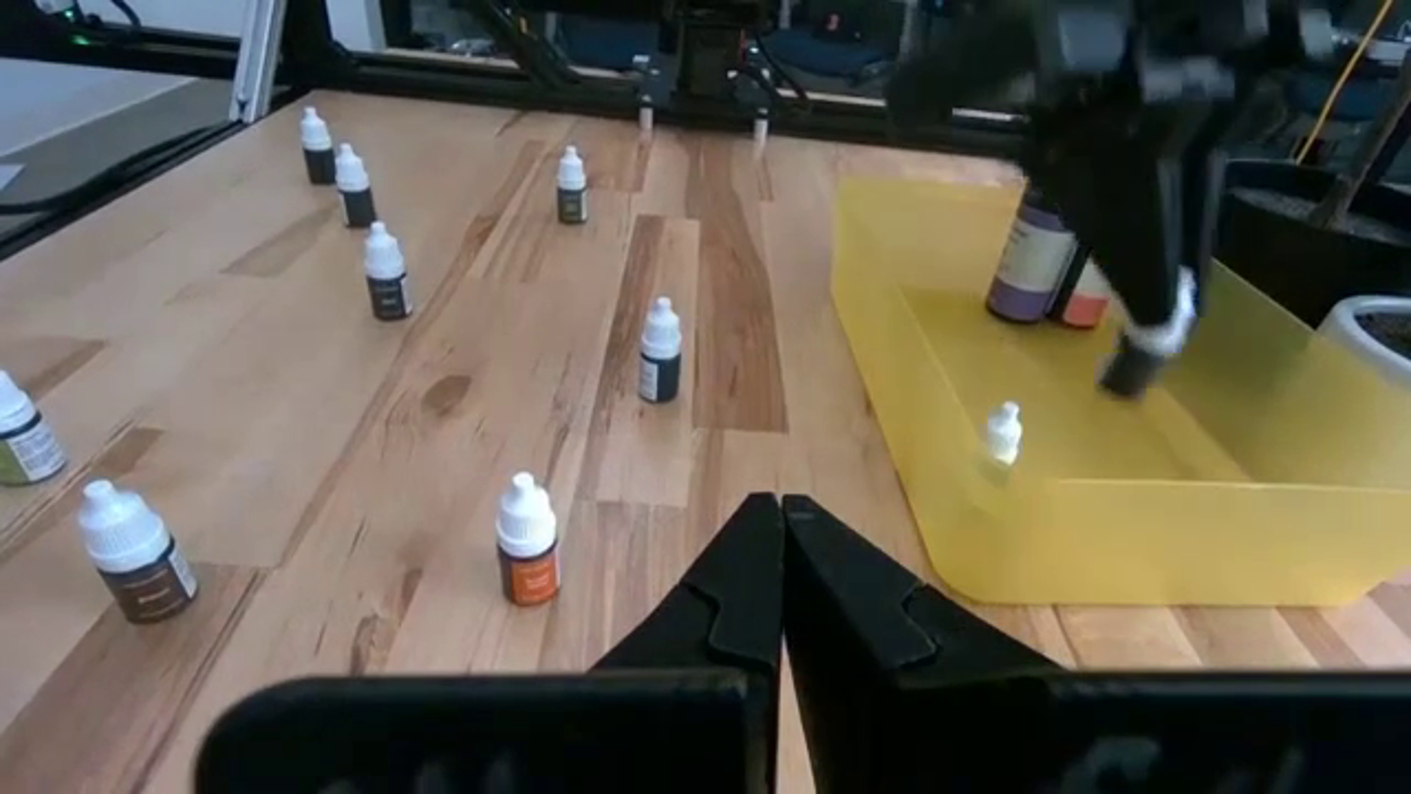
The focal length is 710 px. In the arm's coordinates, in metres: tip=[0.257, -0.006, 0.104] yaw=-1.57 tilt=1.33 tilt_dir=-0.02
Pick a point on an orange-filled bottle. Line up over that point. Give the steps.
Orange-filled bottle: at (525, 526)
Going straight down, the gripper lands: below the picture
Error right in the picture ≈ -0.059 m
Error up in the picture ≈ 0.082 m
Picture right, in the arm's axes = (cos(yaw), sin(yaw)) = (cos(-1.57), sin(-1.57)) = (0.001, -1.000)
Picture up, in the arm's axes = (-sin(yaw), cos(yaw)) = (1.000, 0.001)
Move = error right × picture right + error up × picture up = -0.059 × (0.001, -1.000) + 0.082 × (1.000, 0.001) = (0.082, 0.059) m
Target = tip + move = (0.257, -0.006) + (0.082, 0.059) = (0.339, 0.053) m
Length of the move = √(0.082² + 0.059²) = 0.101 m
Lined up already (within 0.02 m)? 0.101 ≥ 0.02, so no
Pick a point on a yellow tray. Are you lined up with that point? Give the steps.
Yellow tray: at (1207, 495)
Going straight down, the gripper lands: below the picture
Error right in the picture ≈ 0.155 m
Error up in the picture ≈ 0.089 m
Picture right, in the arm's axes = (cos(yaw), sin(yaw)) = (cos(-1.57), sin(-1.57)) = (0.001, -1.000)
Picture up, in the arm's axes = (-sin(yaw), cos(yaw)) = (1.000, 0.001)
Move = error right × picture right + error up × picture up = 0.155 × (0.001, -1.000) + 0.089 × (1.000, 0.001) = (0.089, -0.155) m
Target = tip + move = (0.257, -0.006) + (0.089, -0.155) = (0.346, -0.161) m
Length of the move = √(0.089² + (-0.155)²) = 0.179 m
Lined up (within 0.02 m)? 0.179 ≥ 0.02, so no
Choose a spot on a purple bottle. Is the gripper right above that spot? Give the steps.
Purple bottle: at (1041, 243)
Going straight down, the gripper lands: below the picture
Error right in the picture ≈ 0.186 m
Error up in the picture ≈ 0.303 m
Picture right, in the arm's axes = (cos(yaw), sin(yaw)) = (cos(-1.57), sin(-1.57)) = (0.001, -1.000)
Picture up, in the arm's axes = (-sin(yaw), cos(yaw)) = (1.000, 0.001)
Move = error right × picture right + error up × picture up = 0.186 × (0.001, -1.000) + 0.303 × (1.000, 0.001) = (0.303, -0.186) m
Target = tip + move = (0.257, -0.006) + (0.303, -0.186) = (0.560, -0.192) m
Length of the move = √(0.303² + (-0.186)²) = 0.356 m
Lined up (within 0.02 m)? 0.356 ≥ 0.02, so no
